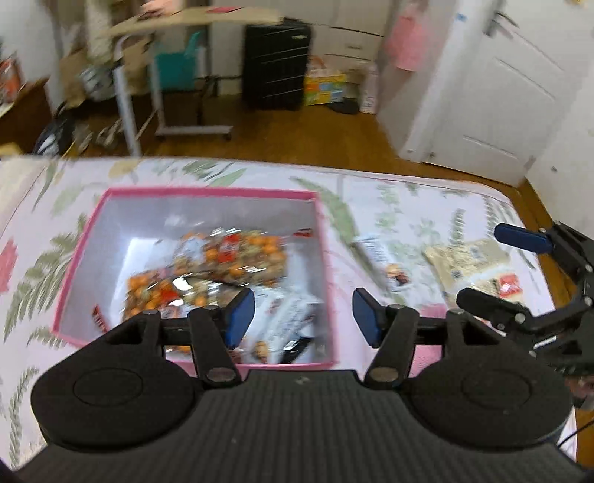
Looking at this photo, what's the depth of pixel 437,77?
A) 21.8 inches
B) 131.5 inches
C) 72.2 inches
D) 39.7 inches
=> D
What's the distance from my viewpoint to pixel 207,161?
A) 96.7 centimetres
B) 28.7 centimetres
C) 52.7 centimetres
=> C
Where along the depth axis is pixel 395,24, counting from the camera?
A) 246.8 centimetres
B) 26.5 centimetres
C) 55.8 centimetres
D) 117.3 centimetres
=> D
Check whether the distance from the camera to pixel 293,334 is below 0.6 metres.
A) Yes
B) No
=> A
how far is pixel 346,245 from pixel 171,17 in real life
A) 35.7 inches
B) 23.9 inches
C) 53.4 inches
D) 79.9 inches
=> A
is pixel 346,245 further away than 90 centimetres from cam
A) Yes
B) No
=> B
